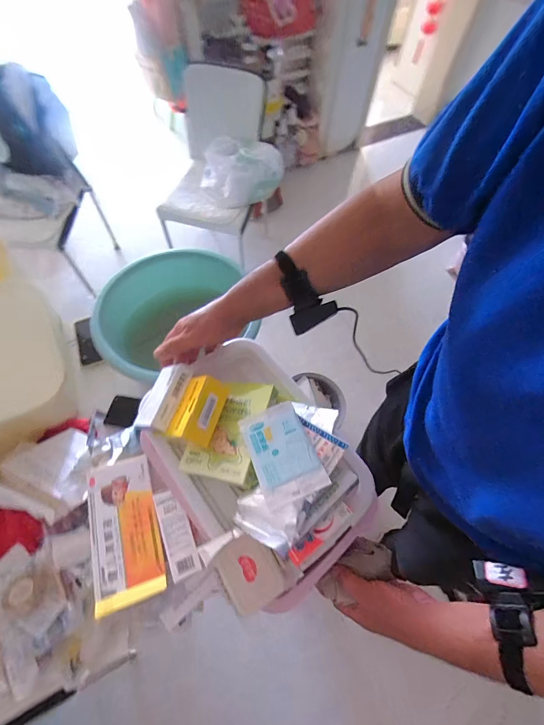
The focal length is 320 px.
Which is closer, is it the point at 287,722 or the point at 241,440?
the point at 241,440

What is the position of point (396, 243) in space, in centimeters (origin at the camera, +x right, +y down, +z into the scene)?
(15.6, -15.0, 40.5)

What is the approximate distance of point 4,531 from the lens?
53.6 cm

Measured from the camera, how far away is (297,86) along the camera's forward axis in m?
2.207

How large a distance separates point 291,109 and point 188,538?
2657mm

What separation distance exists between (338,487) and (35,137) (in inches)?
81.91

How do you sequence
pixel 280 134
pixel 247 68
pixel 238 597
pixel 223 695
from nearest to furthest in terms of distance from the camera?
pixel 238 597, pixel 223 695, pixel 247 68, pixel 280 134

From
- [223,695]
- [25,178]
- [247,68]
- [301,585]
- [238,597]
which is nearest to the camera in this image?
[238,597]

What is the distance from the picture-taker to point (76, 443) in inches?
24.23

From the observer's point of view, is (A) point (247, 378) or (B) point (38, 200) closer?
(A) point (247, 378)

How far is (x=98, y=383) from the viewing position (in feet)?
2.517

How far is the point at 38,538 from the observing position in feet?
1.763

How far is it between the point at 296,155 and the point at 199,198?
3.325 ft

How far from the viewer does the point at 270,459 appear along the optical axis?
0.395 meters

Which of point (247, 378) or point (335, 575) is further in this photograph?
point (247, 378)

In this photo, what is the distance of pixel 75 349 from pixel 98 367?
0.099m

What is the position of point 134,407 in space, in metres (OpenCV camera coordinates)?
(-0.314, 0.103, 0.737)

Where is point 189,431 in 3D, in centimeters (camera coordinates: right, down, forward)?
(-10.5, 8.7, 40.7)

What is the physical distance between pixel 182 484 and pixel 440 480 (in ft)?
1.169

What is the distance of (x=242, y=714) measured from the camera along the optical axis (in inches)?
47.69

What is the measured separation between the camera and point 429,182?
0.302 meters

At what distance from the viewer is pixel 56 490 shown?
0.520m

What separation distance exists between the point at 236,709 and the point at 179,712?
22.8 cm
